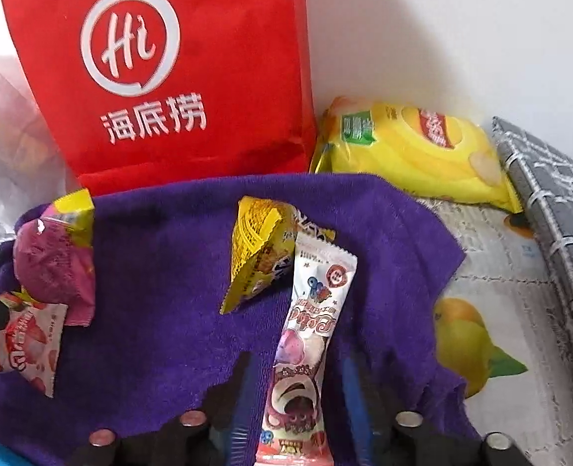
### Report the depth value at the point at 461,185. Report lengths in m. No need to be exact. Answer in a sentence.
The camera is separated from the point at 461,185 by 0.22 meters.

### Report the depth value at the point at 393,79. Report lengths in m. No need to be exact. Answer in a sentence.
The camera is separated from the point at 393,79 by 0.28 meters.

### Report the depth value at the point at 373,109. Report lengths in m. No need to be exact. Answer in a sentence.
The camera is separated from the point at 373,109 by 0.25 meters.

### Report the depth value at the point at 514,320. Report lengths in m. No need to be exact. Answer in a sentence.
The camera is separated from the point at 514,320 by 0.15 meters.

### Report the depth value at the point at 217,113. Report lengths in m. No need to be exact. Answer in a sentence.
The camera is separated from the point at 217,113 by 0.19 meters.

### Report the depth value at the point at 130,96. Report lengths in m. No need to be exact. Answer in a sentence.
The camera is separated from the point at 130,96 by 0.19 meters.

